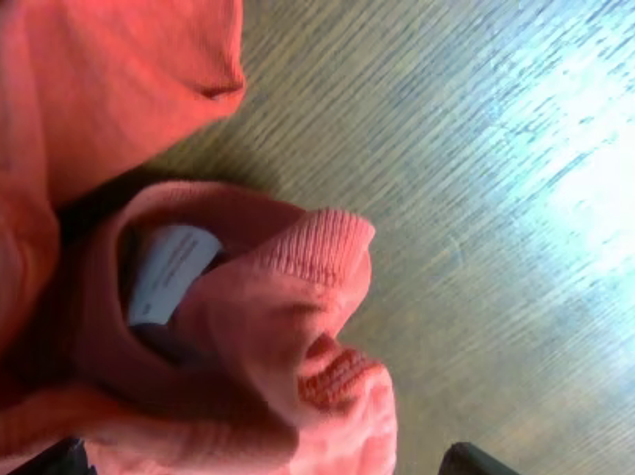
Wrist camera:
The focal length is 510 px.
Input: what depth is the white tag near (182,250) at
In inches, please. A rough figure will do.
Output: Around 5 inches.
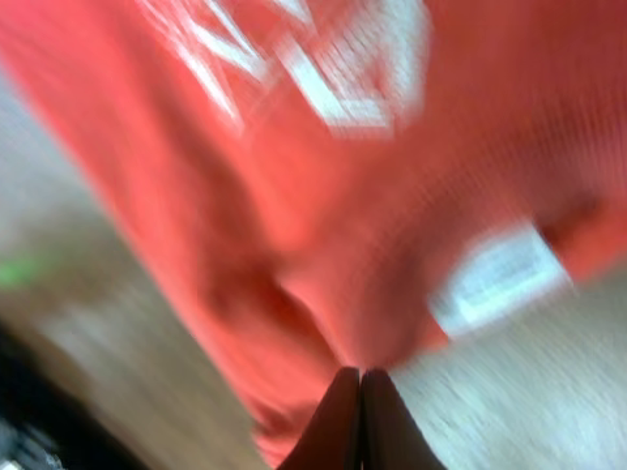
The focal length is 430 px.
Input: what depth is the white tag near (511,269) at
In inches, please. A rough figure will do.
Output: Around 5 inches.
